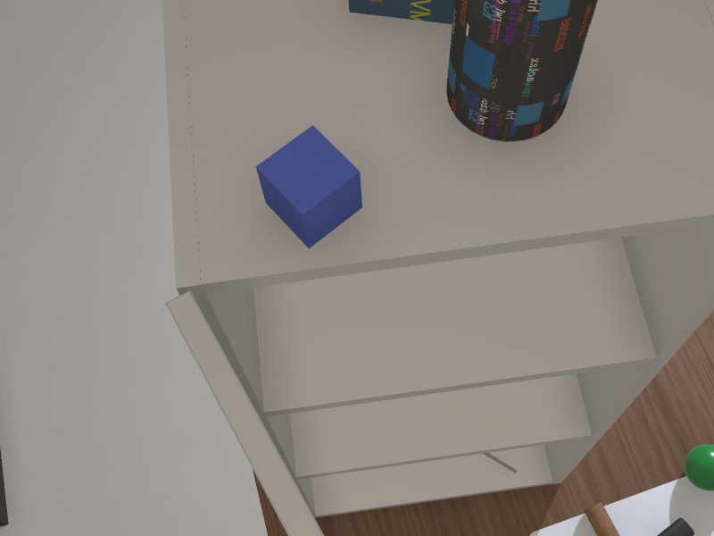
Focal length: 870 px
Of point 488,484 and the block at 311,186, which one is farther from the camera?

Point 488,484

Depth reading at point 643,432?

Around 44.8 inches

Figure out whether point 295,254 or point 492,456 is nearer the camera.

Point 295,254

